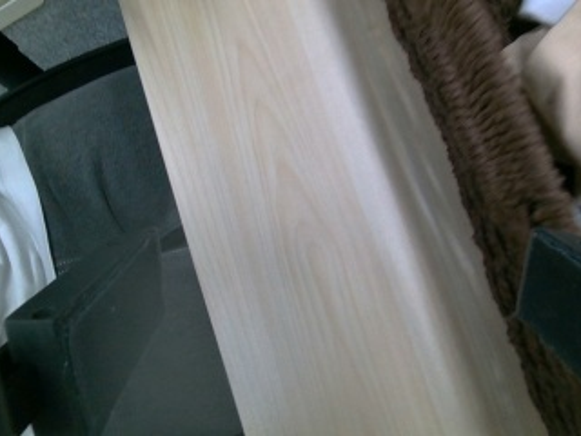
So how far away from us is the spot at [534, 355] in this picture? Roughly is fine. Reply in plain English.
I'd estimate 177 millimeters.

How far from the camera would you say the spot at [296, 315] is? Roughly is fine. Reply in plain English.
Somewhere near 228 millimeters.

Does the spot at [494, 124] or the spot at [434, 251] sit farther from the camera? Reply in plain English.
Probably the spot at [434, 251].

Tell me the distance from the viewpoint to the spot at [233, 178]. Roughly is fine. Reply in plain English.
Roughly 245 millimeters from the viewpoint.

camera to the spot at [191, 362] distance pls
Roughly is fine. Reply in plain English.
That's 316 millimeters.

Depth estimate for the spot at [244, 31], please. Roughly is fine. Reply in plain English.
Close to 253 millimeters.

